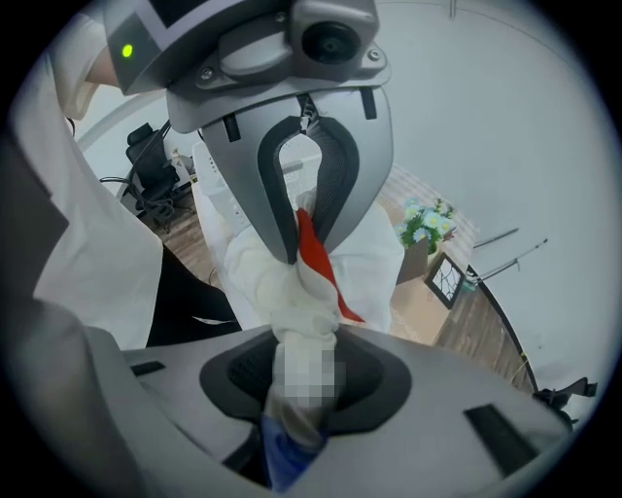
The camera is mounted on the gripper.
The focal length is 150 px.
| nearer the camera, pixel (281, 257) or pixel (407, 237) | Pixel (281, 257). |
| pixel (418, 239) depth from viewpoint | 0.26 m. |
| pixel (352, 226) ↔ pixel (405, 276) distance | 0.22 m. |
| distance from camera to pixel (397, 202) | 0.51 m. |
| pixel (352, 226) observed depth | 0.09 m. |
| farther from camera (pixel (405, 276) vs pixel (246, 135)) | Pixel (405, 276). |
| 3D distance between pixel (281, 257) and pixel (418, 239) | 0.29 m. |
